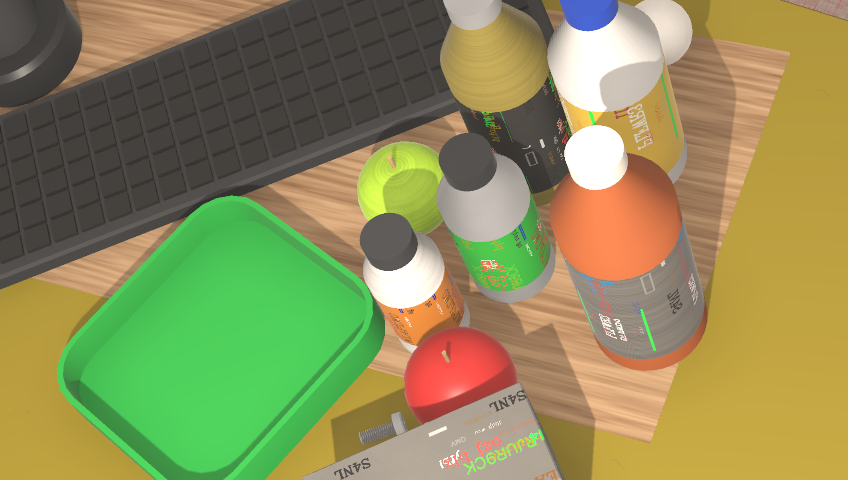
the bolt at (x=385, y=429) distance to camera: 1081 mm
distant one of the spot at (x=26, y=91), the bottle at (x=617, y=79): the spot at (x=26, y=91)
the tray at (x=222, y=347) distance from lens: 1146 mm
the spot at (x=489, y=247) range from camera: 1056 mm
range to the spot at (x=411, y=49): 1205 mm
